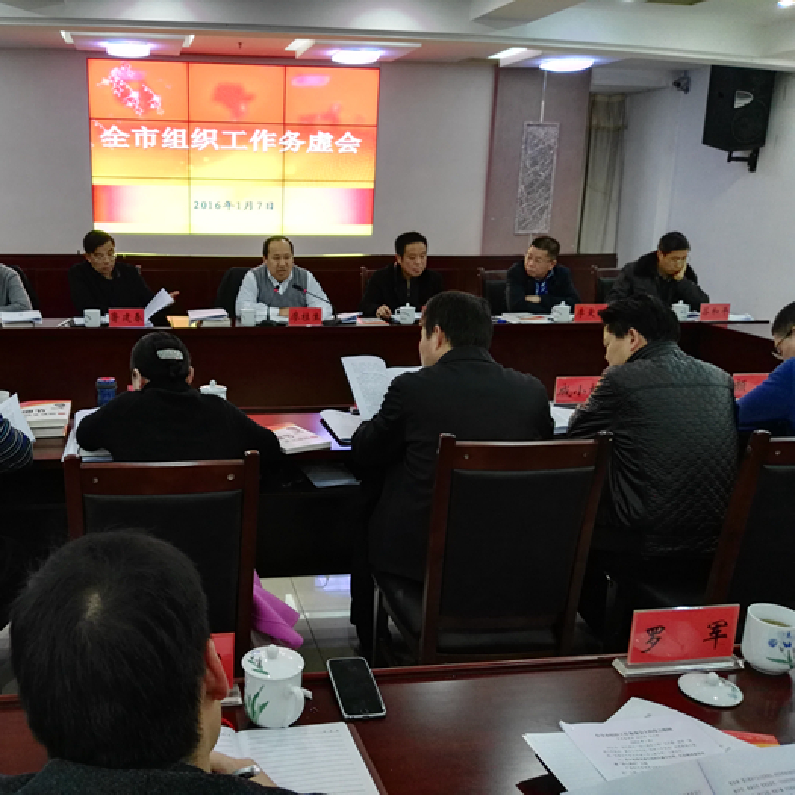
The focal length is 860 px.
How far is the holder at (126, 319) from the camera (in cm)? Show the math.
Endpoints: (108, 318), (144, 318)
Real span ~ 19.9 cm
Span in the image = 144 - 108 = 36 px
Distance = focal length * real span / span in the image = 860 * 19.9 / 36 = 475.4 cm
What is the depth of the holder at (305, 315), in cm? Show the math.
Endpoints: (288, 317), (322, 316)
Real span ~ 19.0 cm
Span in the image = sqrt((322 - 288)**2 + (317 - 316)**2) = 34 px
Distance = focal length * real span / span in the image = 860 * 19.0 / 34 = 480.6 cm
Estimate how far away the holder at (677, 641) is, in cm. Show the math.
Endpoints: (613, 667), (737, 657)
Real span ~ 21.9 cm
Span in the image = sqrt((737 - 613)**2 + (667 - 657)**2) = 124 px
Distance = focal length * real span / span in the image = 860 * 21.9 / 124 = 151.9 cm
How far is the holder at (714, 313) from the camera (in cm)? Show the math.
Endpoints: (699, 312), (729, 312)
Real span ~ 19.4 cm
Span in the image = 729 - 699 = 30 px
Distance = focal length * real span / span in the image = 860 * 19.4 / 30 = 556.1 cm
